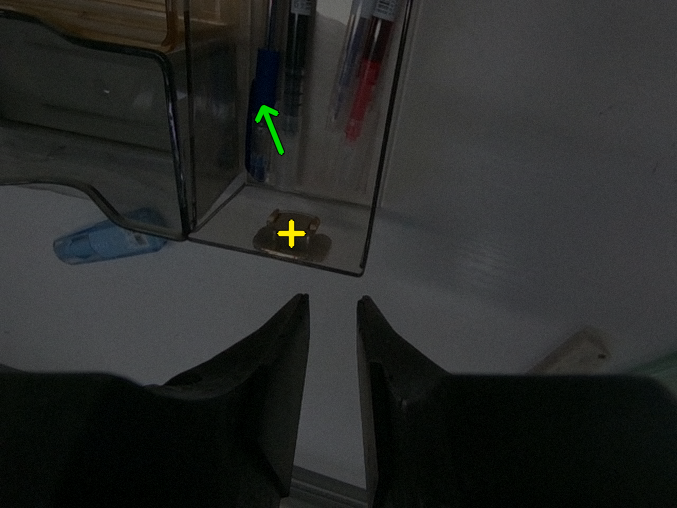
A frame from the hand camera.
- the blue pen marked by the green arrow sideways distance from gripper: left by 3.7 centimetres
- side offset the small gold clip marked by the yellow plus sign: left by 2.2 centimetres
